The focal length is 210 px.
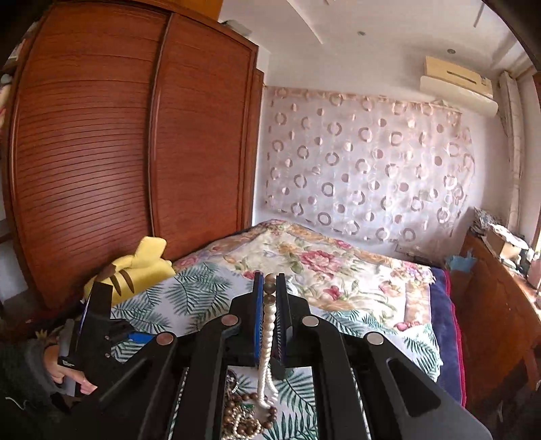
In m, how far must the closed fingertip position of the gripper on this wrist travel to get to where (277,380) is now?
0.262

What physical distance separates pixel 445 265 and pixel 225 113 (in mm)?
2069

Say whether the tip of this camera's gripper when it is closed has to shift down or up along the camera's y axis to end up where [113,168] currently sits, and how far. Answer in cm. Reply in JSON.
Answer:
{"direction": "up", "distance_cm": 29.4}

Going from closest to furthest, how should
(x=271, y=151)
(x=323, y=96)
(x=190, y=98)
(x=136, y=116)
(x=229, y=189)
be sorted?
(x=136, y=116)
(x=190, y=98)
(x=229, y=189)
(x=323, y=96)
(x=271, y=151)

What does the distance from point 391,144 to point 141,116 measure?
1.977 meters

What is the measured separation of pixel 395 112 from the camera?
4.878 ft

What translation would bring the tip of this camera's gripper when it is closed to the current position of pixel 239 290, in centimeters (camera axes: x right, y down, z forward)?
(-7.6, 11.9, 37.1)

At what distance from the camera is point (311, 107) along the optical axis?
6.258ft

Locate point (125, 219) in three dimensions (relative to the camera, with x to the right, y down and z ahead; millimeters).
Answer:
(-673, -43, 807)

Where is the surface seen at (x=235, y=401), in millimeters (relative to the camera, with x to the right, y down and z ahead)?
(-51, 259, 228)

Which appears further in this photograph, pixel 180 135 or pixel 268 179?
pixel 268 179

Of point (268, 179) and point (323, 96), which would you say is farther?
point (268, 179)

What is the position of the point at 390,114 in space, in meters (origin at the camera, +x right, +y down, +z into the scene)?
(1.155, -1.085, 1.525)

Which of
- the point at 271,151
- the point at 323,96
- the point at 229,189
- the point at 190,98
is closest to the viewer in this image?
the point at 190,98

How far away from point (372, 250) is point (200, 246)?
1.687 m

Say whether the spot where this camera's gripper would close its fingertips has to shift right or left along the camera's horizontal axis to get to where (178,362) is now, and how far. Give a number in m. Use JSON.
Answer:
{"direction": "left", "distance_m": 0.037}

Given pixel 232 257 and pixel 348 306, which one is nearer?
pixel 348 306

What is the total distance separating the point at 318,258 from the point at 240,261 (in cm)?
49.3

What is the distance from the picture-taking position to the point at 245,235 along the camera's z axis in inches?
55.47

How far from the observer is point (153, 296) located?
0.433 m

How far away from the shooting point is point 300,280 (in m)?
1.013

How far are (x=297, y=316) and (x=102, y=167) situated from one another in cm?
94.9

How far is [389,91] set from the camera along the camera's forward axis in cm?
145.7

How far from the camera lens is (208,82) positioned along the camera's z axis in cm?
92.1

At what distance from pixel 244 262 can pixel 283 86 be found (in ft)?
6.704

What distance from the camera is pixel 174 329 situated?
358 mm

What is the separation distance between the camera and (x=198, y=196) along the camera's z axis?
115.5 centimetres
